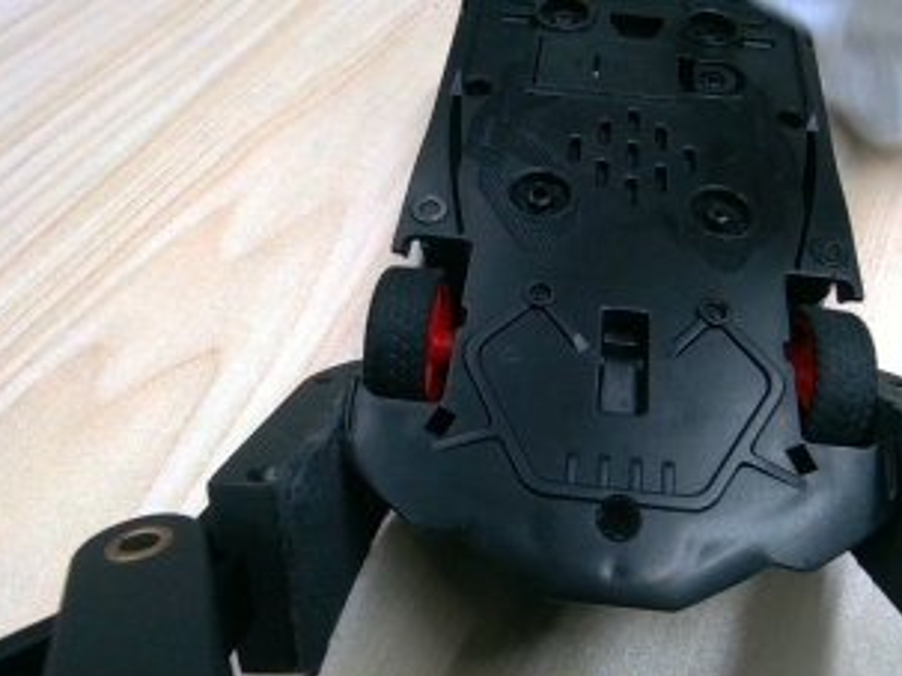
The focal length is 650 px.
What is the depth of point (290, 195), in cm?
14.4
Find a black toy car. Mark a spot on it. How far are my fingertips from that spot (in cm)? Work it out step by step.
Where the fingertips would meet: at (599, 400), depth ≈ 11.4 cm
Black toy car: at (611, 400), depth ≈ 7.5 cm
Ahead = object depth - fingertip depth = 7.5 - 11.4 = -3.9 cm
Right of the fingertips ≈ -0.2 cm
Down from the fingertips ≈ -0.2 cm
Total distance = √(ahead² + right² + down²) = √((-3.9)² + (-0.2)² + (-0.2)²) = 3.9 cm
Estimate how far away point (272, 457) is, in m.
0.065
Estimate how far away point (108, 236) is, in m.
0.139
